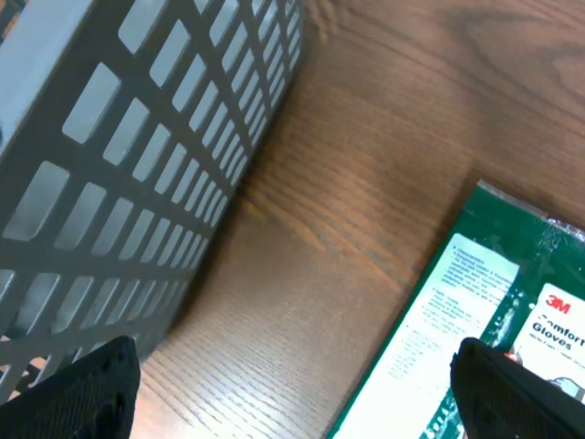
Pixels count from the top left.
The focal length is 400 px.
(1) I'd like the distance from the camera to point [162, 234].
Solution: 23.9 cm
(2) Point [508, 76] — depth?
Solution: 35.9 cm
(3) Hey, which is nearer the camera, point [522, 285] or point [110, 234]?
Solution: Point [110, 234]
(4) Guess how far point [575, 259] is from the lens.
Solution: 28.0 cm
(5) Is point [73, 233] in front of point [302, 29], as seen from the camera? Return a boolean.
Solution: True
(6) Between point [162, 234] and point [508, 76], how far is it?
Solution: 33.1 cm
